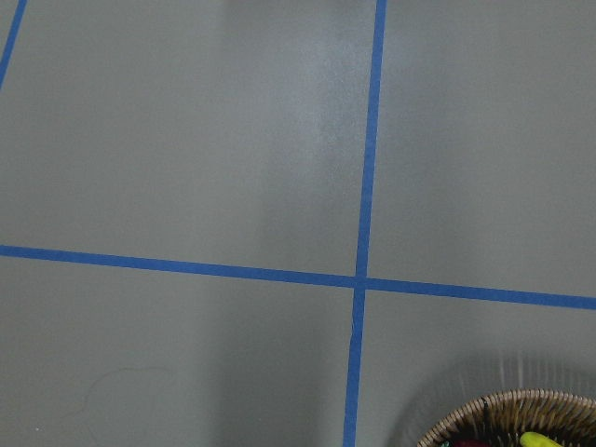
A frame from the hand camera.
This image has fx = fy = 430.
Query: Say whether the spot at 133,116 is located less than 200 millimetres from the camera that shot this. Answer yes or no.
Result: No.
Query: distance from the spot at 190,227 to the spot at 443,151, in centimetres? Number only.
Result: 22.8
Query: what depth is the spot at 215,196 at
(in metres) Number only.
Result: 0.371
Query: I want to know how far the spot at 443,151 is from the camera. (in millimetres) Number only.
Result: 373
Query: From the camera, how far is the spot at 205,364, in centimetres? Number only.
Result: 35.1
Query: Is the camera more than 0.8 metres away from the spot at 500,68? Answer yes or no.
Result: No.
